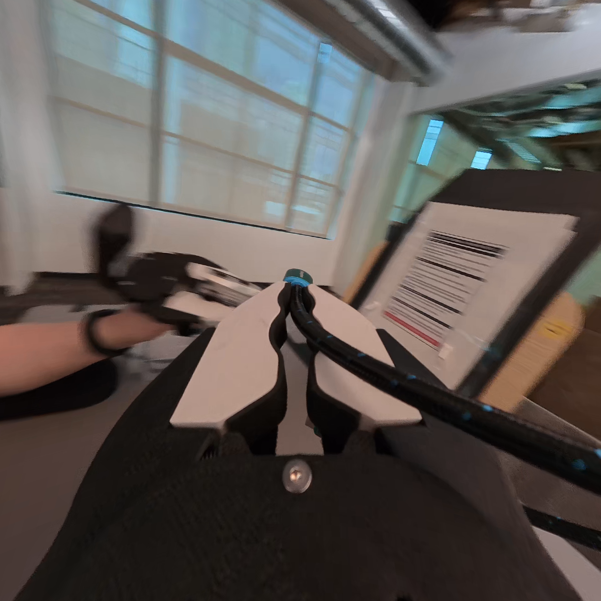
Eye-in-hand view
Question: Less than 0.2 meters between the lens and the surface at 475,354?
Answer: no

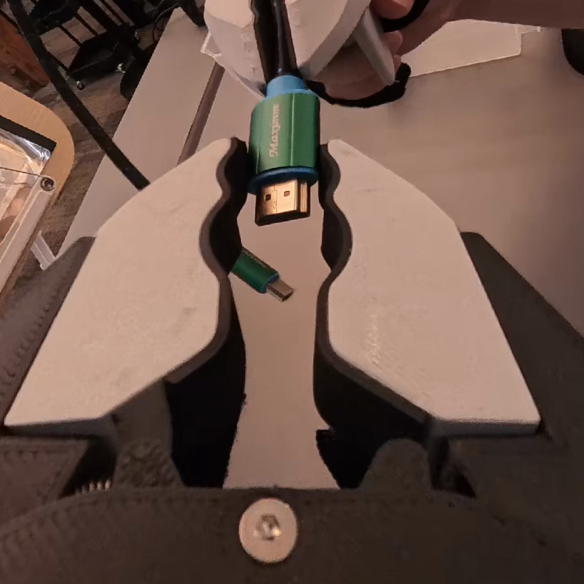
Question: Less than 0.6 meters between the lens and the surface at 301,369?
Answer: yes

